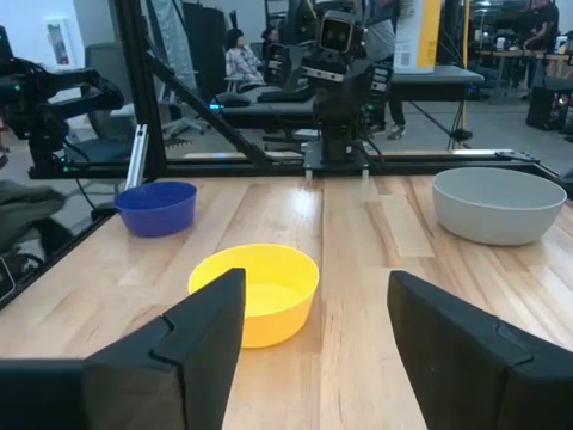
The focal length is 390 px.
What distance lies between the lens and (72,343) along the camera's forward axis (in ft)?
1.136

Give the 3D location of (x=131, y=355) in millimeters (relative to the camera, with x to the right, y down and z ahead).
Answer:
(-24, 22, 59)

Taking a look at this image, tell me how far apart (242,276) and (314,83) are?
0.524 meters

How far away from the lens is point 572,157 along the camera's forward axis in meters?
3.380

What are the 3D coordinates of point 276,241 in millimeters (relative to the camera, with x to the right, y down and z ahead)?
(-13, 35, 513)

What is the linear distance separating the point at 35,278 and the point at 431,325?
0.486m

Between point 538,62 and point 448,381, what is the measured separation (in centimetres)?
530.7

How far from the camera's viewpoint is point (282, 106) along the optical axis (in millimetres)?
1137

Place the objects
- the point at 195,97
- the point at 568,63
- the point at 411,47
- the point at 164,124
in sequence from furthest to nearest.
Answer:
the point at 568,63 > the point at 411,47 > the point at 164,124 > the point at 195,97

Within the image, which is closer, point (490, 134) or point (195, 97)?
point (195, 97)

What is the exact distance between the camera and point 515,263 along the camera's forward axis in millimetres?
444

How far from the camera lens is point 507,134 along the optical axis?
416.0 cm

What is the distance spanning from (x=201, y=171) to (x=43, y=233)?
292mm

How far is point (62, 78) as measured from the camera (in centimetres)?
67.0

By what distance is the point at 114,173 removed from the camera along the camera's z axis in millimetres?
777

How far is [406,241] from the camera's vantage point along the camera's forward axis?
50.1 centimetres

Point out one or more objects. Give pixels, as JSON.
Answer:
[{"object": "dark blue bowl", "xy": [156, 206]}]

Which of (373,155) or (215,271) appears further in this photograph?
(373,155)
